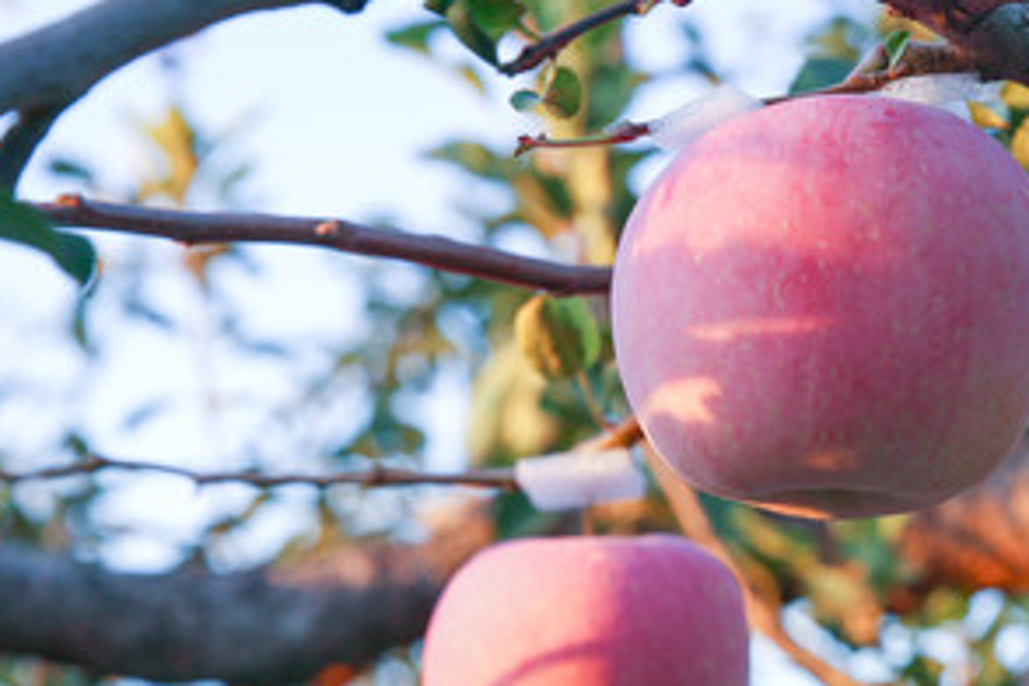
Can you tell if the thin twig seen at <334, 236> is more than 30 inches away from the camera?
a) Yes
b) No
b) No
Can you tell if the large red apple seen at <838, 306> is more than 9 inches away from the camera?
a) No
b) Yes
b) Yes
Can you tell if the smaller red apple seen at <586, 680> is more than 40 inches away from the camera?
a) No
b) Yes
a) No
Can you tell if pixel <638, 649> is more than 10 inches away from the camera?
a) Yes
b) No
a) Yes
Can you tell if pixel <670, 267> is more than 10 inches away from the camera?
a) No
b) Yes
b) Yes
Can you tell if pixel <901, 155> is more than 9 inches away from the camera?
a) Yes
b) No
a) Yes
